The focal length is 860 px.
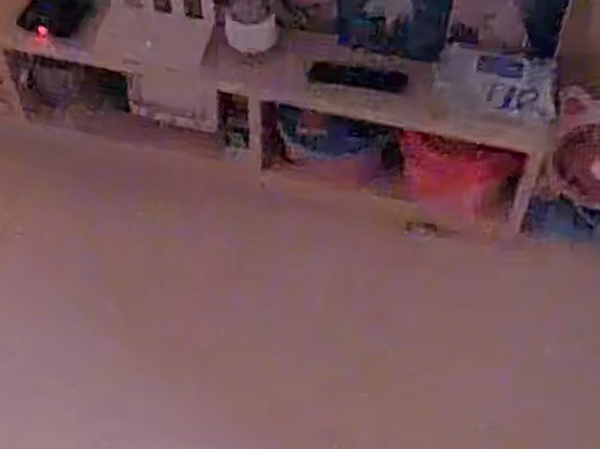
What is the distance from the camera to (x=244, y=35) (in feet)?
5.07

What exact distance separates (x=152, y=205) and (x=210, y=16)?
37.4cm

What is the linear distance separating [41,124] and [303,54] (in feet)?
1.78

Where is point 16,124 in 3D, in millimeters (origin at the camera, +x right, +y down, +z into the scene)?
(-557, -197, 1711)

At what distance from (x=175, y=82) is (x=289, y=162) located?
0.857 ft

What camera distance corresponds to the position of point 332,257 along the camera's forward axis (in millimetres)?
1558

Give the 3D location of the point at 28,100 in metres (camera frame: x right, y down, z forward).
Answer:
(-0.517, -0.237, 1.662)

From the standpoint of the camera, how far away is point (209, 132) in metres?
1.64

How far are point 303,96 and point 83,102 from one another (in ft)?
1.42

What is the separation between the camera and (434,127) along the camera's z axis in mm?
1444

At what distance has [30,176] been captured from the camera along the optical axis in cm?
169.7

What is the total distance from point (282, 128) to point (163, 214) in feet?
0.96

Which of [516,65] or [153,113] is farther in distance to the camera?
[153,113]

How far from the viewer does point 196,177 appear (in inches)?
65.53

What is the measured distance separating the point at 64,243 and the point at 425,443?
0.87 m

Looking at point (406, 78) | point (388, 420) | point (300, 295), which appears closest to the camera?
point (388, 420)

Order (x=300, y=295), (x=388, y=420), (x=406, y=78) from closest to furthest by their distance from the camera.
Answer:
(x=388, y=420) → (x=406, y=78) → (x=300, y=295)

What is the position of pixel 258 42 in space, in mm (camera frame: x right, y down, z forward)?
(-75, -325, 1538)

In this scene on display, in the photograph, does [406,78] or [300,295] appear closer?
[406,78]

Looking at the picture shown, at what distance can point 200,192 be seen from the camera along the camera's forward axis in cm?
165.3

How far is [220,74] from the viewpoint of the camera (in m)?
1.58

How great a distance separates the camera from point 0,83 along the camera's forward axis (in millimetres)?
1704

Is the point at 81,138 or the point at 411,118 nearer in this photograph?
the point at 411,118
